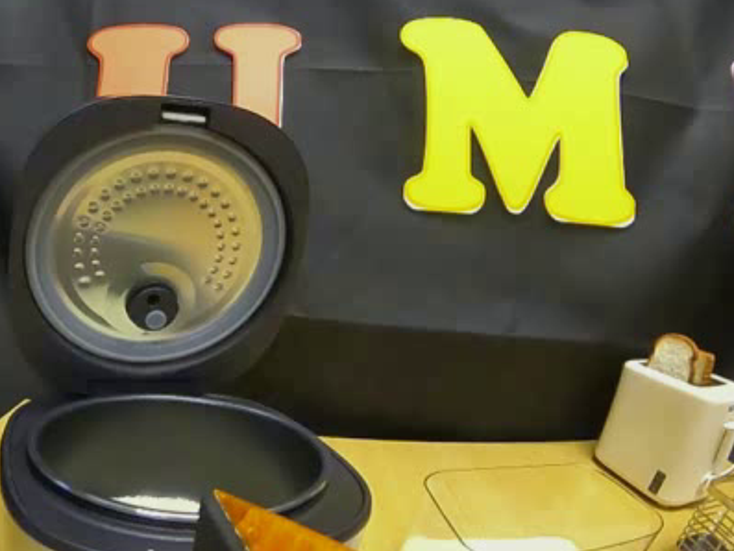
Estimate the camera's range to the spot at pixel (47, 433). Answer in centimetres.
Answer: ~30.7 cm
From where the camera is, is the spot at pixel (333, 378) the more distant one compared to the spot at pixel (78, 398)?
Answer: yes
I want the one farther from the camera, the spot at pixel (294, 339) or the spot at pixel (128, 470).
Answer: the spot at pixel (294, 339)
